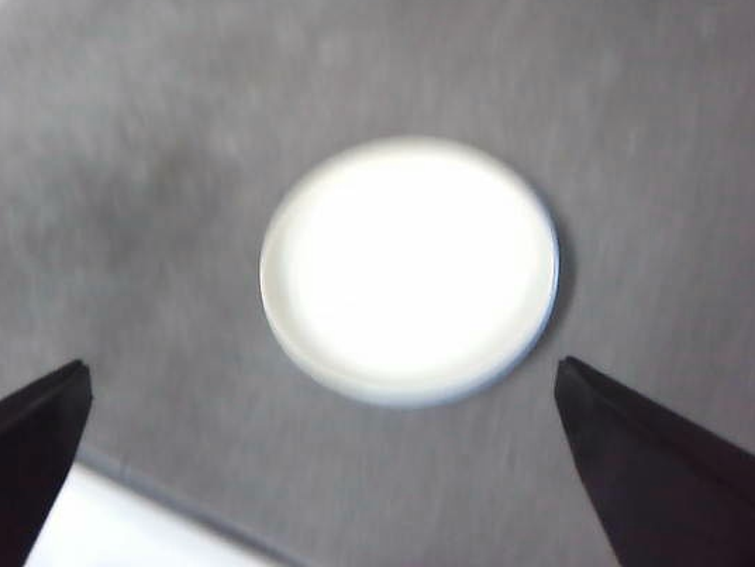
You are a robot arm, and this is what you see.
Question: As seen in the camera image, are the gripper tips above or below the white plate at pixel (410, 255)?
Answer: Below

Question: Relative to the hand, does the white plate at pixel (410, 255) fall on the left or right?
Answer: Right

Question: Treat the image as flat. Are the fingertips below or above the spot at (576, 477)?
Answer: Above

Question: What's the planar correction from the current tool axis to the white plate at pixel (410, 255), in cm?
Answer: Right by 6.6 centimeters, then down by 12.2 centimeters

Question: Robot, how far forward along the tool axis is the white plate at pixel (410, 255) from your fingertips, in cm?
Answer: ~33.4 centimeters

